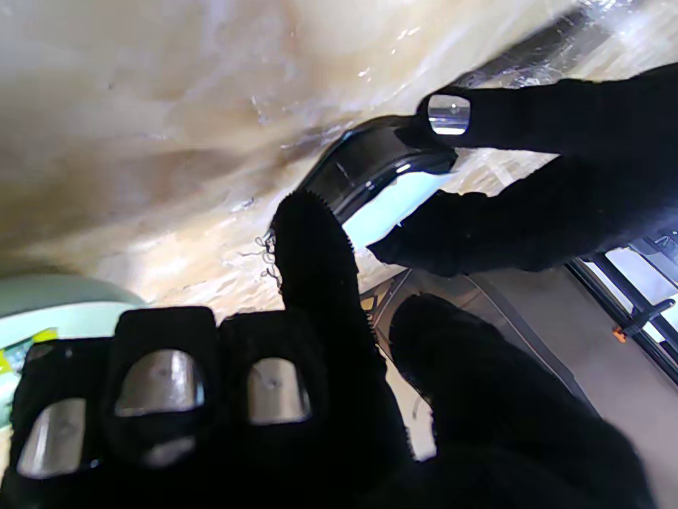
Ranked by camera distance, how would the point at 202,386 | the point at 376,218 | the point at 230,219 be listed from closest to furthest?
the point at 202,386 → the point at 230,219 → the point at 376,218

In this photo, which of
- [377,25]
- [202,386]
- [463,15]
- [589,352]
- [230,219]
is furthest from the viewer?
[589,352]

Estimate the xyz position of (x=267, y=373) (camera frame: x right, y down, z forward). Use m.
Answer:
(-0.015, 0.024, 0.080)

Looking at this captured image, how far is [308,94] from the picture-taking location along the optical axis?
0.111m

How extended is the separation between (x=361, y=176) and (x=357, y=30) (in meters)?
0.050

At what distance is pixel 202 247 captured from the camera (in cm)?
15.6

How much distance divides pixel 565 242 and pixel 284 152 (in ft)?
0.396

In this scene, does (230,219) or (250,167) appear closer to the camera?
(250,167)

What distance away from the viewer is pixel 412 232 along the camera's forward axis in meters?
0.199

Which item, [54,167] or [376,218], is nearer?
[54,167]

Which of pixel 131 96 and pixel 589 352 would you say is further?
pixel 589 352

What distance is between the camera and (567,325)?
84.0cm

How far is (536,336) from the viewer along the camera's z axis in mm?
836

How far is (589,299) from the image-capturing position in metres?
0.851

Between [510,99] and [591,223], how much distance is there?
0.057 metres

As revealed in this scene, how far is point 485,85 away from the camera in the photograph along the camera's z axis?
0.187 m

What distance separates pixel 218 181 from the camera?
0.396 feet

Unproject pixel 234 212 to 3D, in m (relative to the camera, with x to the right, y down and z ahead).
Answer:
(-0.039, -0.016, 0.146)

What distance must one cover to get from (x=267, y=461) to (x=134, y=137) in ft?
0.238

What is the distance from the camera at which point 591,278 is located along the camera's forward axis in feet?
2.785

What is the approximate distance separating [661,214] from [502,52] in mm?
82

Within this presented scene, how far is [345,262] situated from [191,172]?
0.052m

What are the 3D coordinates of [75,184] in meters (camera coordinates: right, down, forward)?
(-0.060, -0.016, 0.085)
